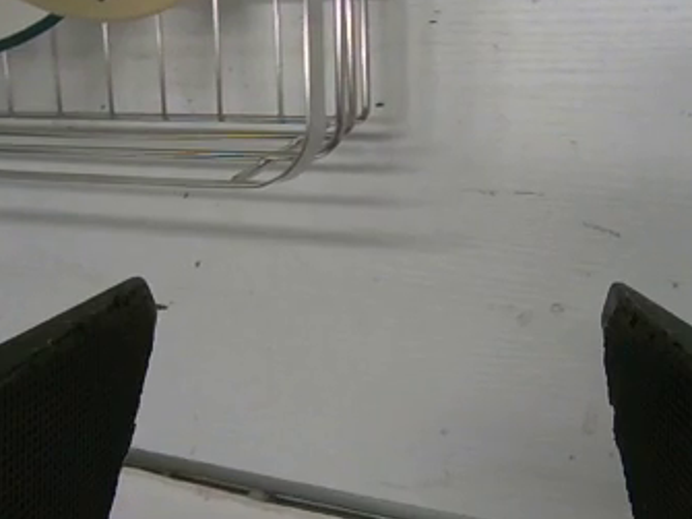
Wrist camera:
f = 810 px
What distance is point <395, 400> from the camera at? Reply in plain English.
I'd estimate 15.3 inches.
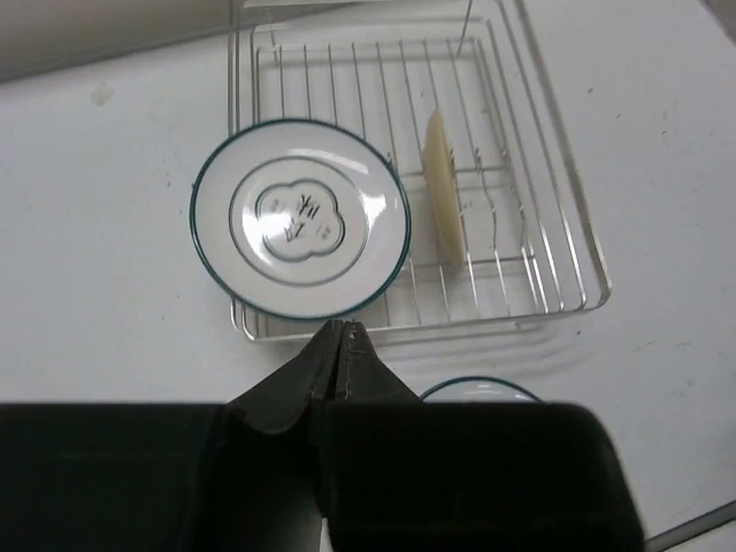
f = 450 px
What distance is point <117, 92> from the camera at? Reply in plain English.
I'd estimate 21.5 inches.
